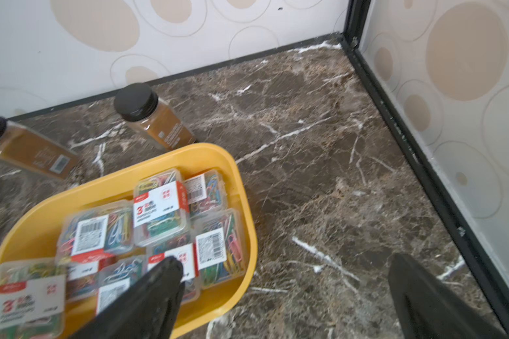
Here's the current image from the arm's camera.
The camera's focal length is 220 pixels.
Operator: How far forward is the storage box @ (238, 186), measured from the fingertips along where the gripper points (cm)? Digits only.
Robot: 12.6
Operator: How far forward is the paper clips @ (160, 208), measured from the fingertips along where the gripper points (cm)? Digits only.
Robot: 12.2
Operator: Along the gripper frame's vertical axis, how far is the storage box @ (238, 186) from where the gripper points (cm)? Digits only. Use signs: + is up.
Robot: -5.6
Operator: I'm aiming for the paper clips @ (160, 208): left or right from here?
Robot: left
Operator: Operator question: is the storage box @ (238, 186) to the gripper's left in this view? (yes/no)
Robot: yes
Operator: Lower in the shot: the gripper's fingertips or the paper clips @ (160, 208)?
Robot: the gripper's fingertips
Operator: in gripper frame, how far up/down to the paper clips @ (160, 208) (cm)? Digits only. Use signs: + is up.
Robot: -8.2
